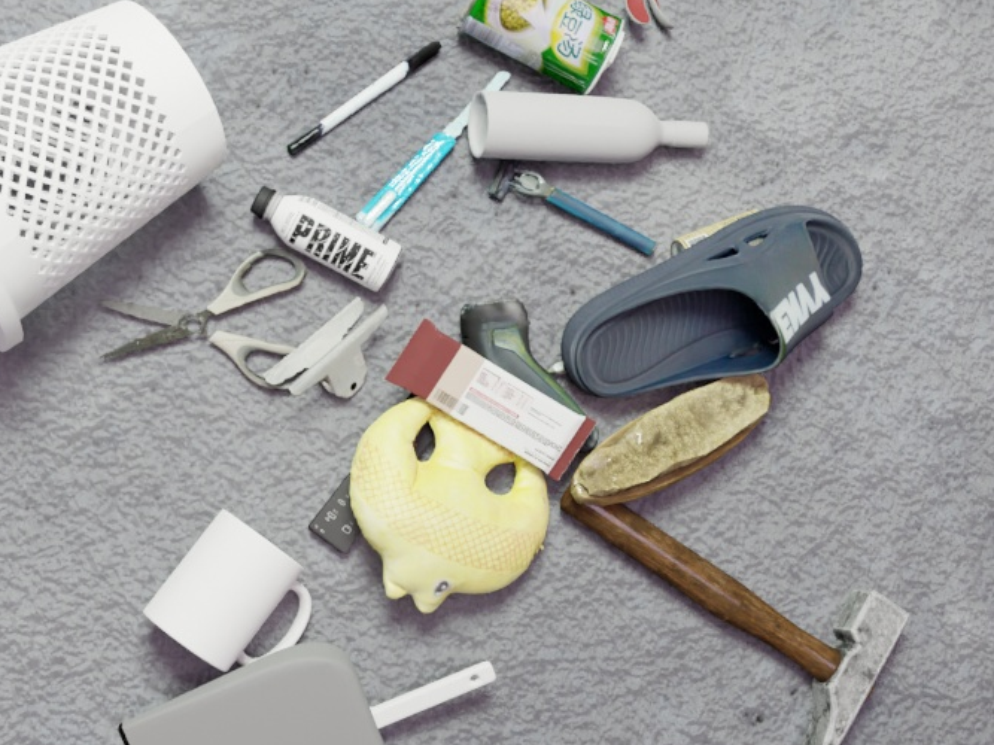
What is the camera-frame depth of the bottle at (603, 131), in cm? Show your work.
Opposite edges: (467, 124), (710, 136)
True size across the line of sight ≈ 19.5 cm
Size in pixels = √((710 - 467)² + (136 - 124)²) = 243 px
Focal length ≈ 1370 px
Depth = focal length × true size / size in pixels = 1370 × 19.5 / 243 = 109.9 cm
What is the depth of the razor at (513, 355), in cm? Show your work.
Opposite edges: (461, 309), (597, 433)
True size across the line of sight ≈ 14.4 cm
Size in pixels = √((597 - 461)² + (433 - 309)²) = 184 px
Depth = focal length × true size / size in pixels = 1370 × 14.4 / 184 = 107.2 cm
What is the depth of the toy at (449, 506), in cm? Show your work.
Opposite edges: (422, 400), (422, 613)
True size across the line of sight ≈ 16.1 cm
Size in pixels = 613 - 400 = 213 px
Depth = focal length × true size / size in pixels = 1370 × 16.1 / 213 = 103.6 cm
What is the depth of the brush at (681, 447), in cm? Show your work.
Opposite edges: (569, 497), (769, 387)
True size across the line of sight ≈ 18.0 cm
Size in pixels = √((769 - 569)² + (497 - 387)²) = 228 px
Depth = focal length × true size / size in pixels = 1370 × 18.0 / 228 = 108.2 cm
